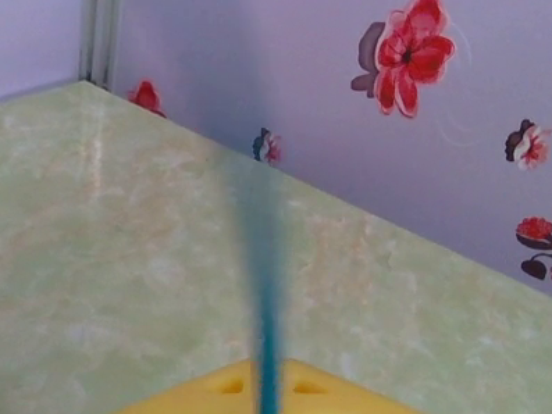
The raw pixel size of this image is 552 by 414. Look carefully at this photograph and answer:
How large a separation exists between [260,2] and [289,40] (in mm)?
51

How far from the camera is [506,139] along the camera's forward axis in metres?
0.509

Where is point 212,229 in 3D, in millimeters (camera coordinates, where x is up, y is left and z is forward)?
(-18, 52, 440)

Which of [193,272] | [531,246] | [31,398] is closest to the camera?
[31,398]

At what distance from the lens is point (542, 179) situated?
50.8 centimetres

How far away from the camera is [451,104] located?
0.520 metres

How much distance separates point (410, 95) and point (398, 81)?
0.060 ft

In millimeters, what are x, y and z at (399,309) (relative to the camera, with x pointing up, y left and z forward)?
(-76, -92, 414)

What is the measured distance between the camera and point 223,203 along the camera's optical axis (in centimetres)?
47.8

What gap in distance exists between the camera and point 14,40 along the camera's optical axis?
56.5 centimetres

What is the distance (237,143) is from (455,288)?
1.006 feet

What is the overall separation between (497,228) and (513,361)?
0.594ft

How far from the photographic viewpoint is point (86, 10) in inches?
24.67

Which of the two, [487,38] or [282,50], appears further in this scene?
[282,50]

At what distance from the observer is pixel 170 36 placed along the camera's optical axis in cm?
62.9

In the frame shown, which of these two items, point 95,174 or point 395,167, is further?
point 395,167

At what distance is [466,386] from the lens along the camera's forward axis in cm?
36.2
